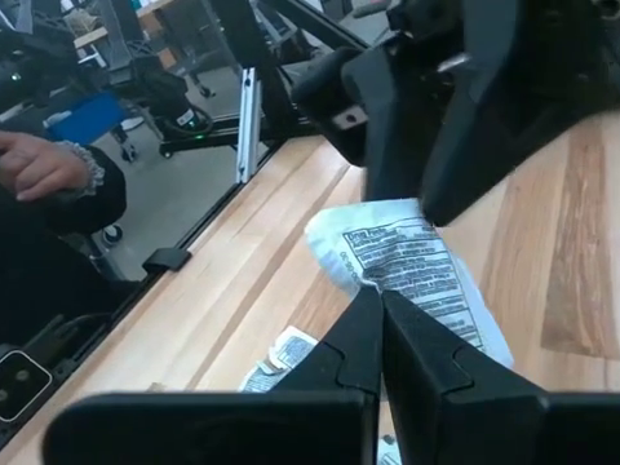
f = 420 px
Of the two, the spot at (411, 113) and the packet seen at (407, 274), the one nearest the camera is the packet seen at (407, 274).
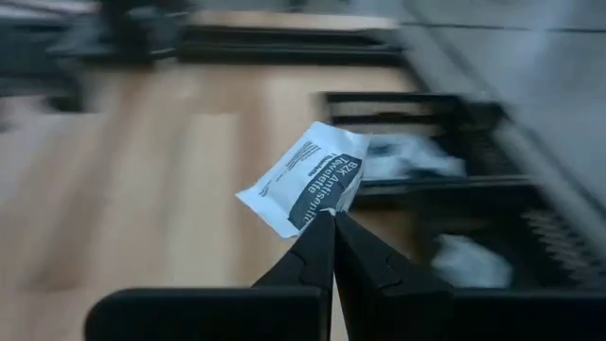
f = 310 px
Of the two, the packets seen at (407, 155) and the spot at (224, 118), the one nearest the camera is the packets seen at (407, 155).
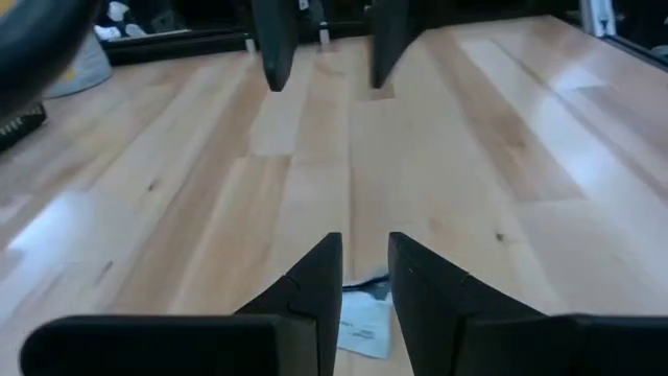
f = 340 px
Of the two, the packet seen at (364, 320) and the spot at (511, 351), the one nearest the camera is the spot at (511, 351).
